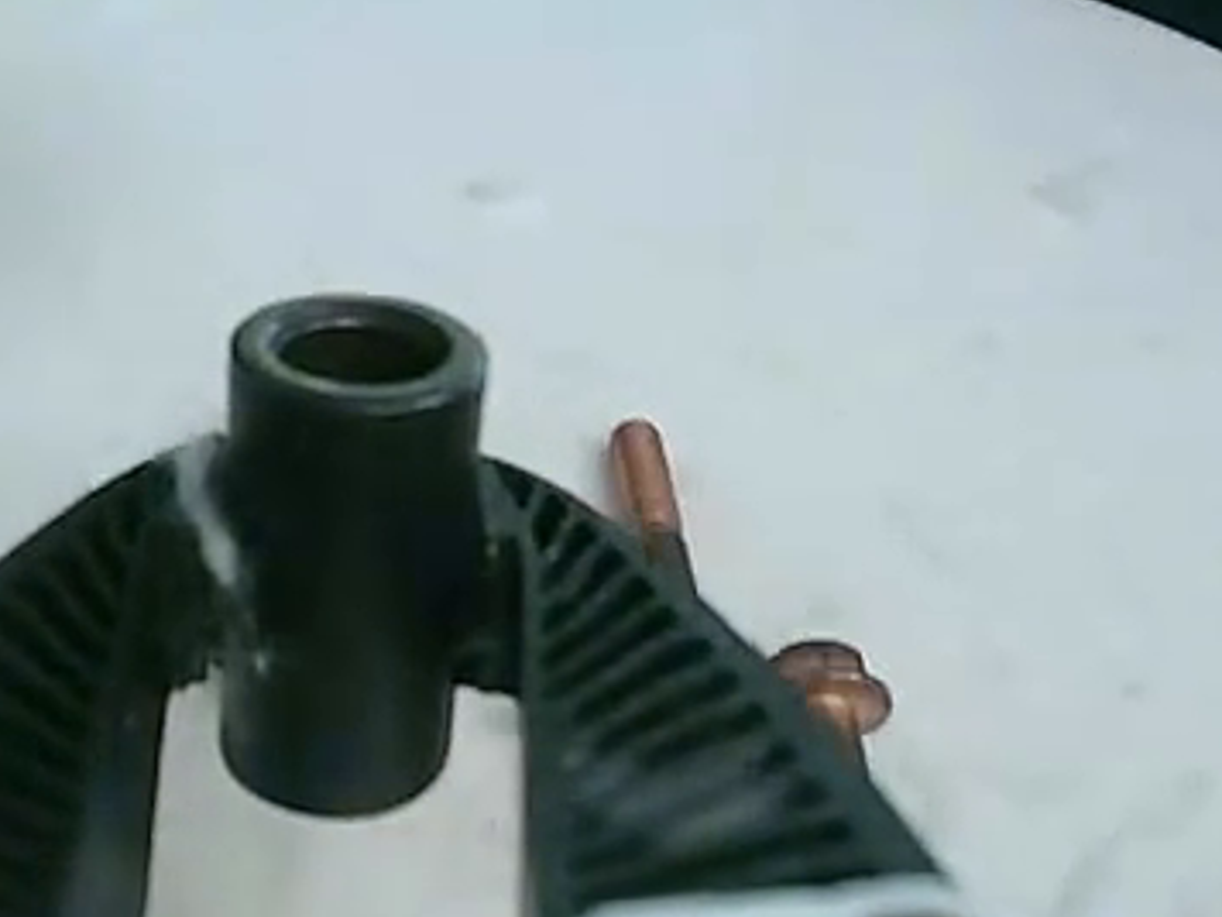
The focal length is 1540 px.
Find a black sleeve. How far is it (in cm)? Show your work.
Position in the image: (358, 413)
Opposite edges: (332, 297), (332, 815)
Apparent size = 815 - 297 = 518 px
Physical size ≈ 4.1 cm
Depth = focal length · physical size / apparent size = 1540 · 4.1 / 518 = 12.2 cm
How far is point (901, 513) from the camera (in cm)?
28.1
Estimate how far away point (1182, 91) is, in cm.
41.0
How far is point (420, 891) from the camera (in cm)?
21.6
